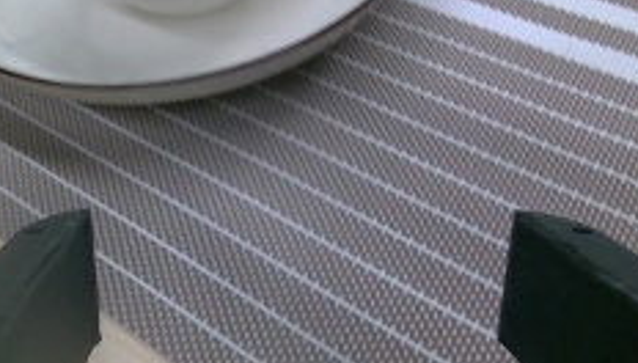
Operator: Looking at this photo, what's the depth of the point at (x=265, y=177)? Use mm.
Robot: 181 millimeters
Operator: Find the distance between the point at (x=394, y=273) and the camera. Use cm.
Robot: 16 centimeters
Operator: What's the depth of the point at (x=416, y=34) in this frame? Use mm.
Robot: 216 millimeters
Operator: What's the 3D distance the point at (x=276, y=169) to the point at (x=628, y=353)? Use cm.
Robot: 12 centimeters
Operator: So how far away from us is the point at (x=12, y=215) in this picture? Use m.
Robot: 0.17 meters
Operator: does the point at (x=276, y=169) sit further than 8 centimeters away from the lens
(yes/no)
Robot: Yes
